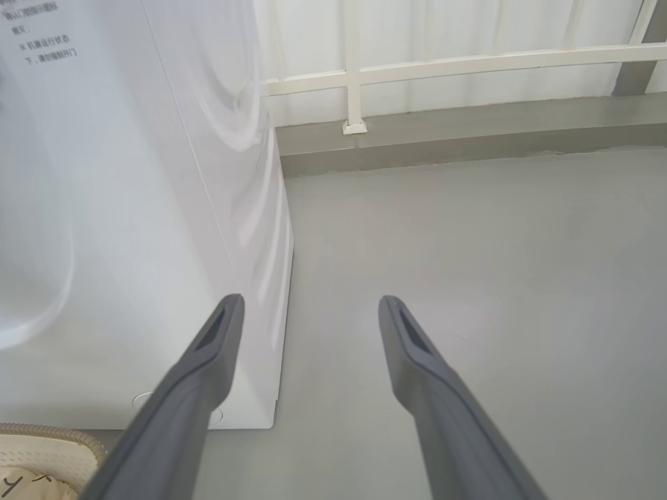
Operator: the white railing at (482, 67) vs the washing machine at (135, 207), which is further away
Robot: the white railing
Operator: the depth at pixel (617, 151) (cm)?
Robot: approximately 92.6 cm
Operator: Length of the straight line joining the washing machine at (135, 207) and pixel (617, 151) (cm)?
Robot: approximately 114.5 cm
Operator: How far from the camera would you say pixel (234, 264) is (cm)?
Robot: approximately 30.6 cm
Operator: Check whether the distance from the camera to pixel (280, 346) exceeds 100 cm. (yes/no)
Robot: no
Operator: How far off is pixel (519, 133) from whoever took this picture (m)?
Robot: approximately 0.913 m
